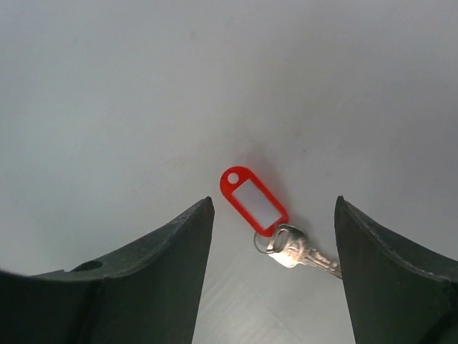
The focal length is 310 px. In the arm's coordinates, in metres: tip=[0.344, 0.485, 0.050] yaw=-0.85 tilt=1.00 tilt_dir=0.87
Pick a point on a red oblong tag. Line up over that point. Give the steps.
Red oblong tag: at (253, 201)
Spot straight below the gripper: (285, 205)
Offset right in the image ≈ -0.019 m
Offset up in the image ≈ 0.003 m
Image right, in the arm's axes = (cos(yaw), sin(yaw)) = (cos(-0.85), sin(-0.85)) = (0.660, -0.751)
Image up, in the arm's axes = (-sin(yaw), cos(yaw)) = (0.751, 0.660)
Move = offset right · image right + offset up · image up = -0.019 · (0.660, -0.751) + 0.003 · (0.751, 0.660) = (-0.010, 0.016) m
Target = tip + move = (0.344, 0.485) + (-0.010, 0.016) = (0.334, 0.501) m
Distance to move = √((-0.010)² + 0.016²) = 0.019 m
Lined up already (within 0.02 m)? 0.019 < 0.02, so yes
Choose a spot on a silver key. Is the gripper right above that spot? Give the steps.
Silver key: at (295, 249)
Spot straight below the gripper: (285, 205)
Offset right in the image ≈ 0.006 m
Offset up in the image ≈ -0.025 m
Image right, in the arm's axes = (cos(yaw), sin(yaw)) = (cos(-0.85), sin(-0.85)) = (0.660, -0.751)
Image up, in the arm's axes = (-sin(yaw), cos(yaw)) = (0.751, 0.660)
Move = offset right · image right + offset up · image up = 0.006 · (0.660, -0.751) + (-0.025) · (0.751, 0.660) = (-0.015, -0.021) m
Target = tip + move = (0.344, 0.485) + (-0.015, -0.021) = (0.329, 0.464) m
Distance to move = √((-0.015)² + (-0.021)²) = 0.026 m
Lined up (within 0.02 m)? 0.026 ≥ 0.02, so no
